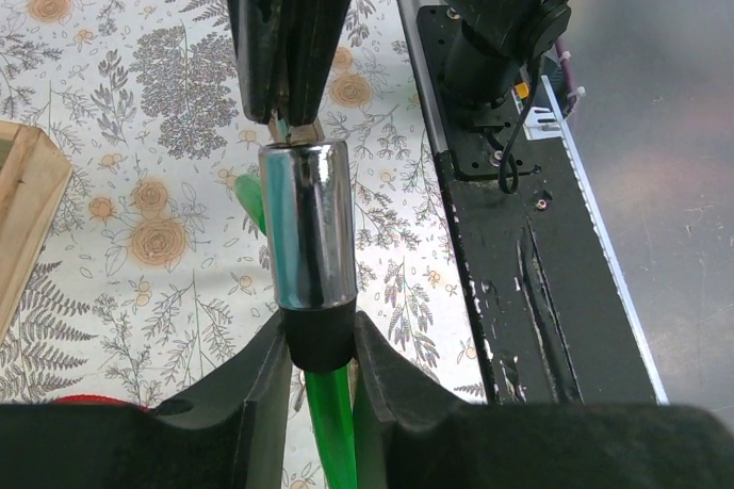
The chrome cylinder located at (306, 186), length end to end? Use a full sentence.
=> The longest visible dimension of the chrome cylinder located at (306, 186) is 3.8 centimeters.
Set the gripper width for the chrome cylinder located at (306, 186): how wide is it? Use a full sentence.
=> Measured across, the chrome cylinder located at (306, 186) comes to 2.0 centimeters.
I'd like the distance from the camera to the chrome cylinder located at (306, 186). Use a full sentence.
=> Looking through the camera, the chrome cylinder located at (306, 186) is about 10.1 centimeters away.
